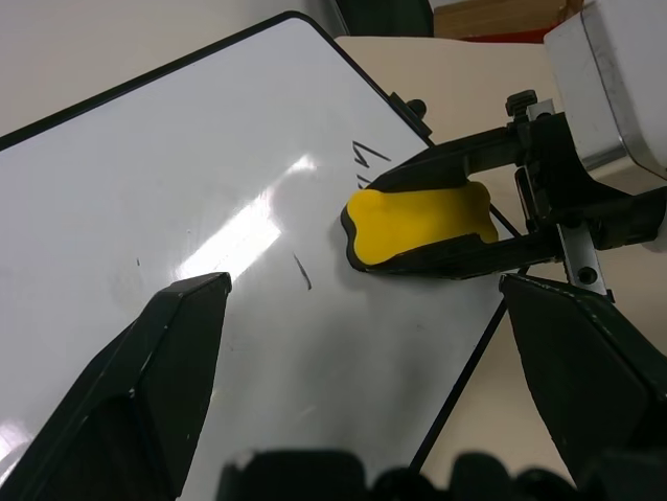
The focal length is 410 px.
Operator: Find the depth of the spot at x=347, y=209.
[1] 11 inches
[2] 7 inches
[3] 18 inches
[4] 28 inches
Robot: 2
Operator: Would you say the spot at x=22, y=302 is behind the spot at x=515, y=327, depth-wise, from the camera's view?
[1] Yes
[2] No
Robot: 1
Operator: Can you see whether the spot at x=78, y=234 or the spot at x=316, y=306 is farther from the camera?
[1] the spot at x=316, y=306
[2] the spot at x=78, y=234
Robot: 1
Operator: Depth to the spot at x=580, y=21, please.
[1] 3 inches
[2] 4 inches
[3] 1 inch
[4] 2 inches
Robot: 2
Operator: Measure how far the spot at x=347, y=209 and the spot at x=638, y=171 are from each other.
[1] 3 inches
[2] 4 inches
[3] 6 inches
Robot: 2
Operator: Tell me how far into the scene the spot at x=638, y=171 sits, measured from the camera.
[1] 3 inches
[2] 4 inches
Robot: 2
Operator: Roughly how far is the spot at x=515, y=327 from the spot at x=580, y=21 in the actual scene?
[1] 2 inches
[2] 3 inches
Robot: 2
